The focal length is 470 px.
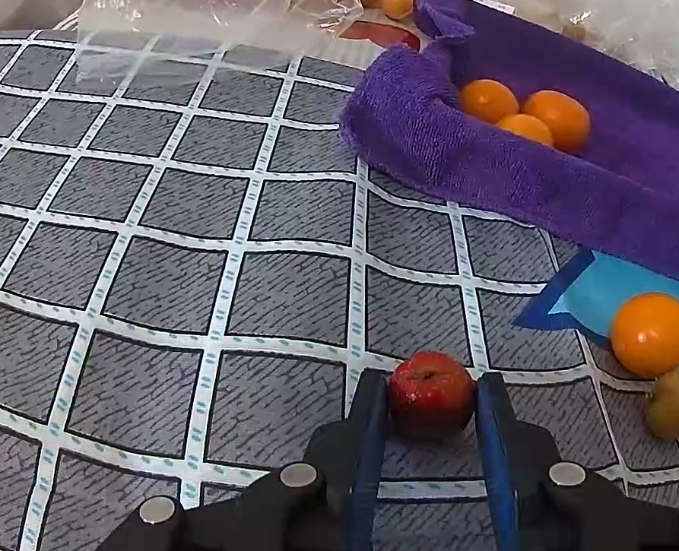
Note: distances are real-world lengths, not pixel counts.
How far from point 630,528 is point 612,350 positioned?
0.115 metres

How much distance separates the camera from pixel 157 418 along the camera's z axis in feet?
0.384

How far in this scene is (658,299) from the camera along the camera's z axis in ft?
0.465

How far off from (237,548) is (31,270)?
12.6cm

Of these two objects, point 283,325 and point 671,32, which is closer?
point 283,325

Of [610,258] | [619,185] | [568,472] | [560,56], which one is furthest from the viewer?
[560,56]

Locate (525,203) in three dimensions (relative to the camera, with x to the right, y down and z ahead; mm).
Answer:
(78, -31, 185)

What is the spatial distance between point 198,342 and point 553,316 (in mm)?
124

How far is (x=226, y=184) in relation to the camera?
0.179 meters

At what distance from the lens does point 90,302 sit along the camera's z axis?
135 millimetres

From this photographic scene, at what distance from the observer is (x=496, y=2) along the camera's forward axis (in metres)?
0.323

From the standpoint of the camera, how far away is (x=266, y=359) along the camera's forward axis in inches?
5.21

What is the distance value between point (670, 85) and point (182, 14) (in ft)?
1.291

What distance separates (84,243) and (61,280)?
0.017 m

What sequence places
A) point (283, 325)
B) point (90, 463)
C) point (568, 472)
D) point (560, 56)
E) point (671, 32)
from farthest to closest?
1. point (671, 32)
2. point (560, 56)
3. point (283, 325)
4. point (90, 463)
5. point (568, 472)

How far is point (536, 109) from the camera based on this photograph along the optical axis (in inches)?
8.60

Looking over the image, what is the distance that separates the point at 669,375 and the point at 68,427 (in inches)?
7.49

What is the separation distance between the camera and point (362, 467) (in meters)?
0.085

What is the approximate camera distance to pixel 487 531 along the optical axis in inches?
4.21

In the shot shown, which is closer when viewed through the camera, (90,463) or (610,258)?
(90,463)

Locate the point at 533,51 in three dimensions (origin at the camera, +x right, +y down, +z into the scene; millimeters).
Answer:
(139, -170, 300)

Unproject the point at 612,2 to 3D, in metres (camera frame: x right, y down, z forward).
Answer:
(0.250, -0.268, 0.337)

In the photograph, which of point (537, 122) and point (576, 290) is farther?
point (537, 122)
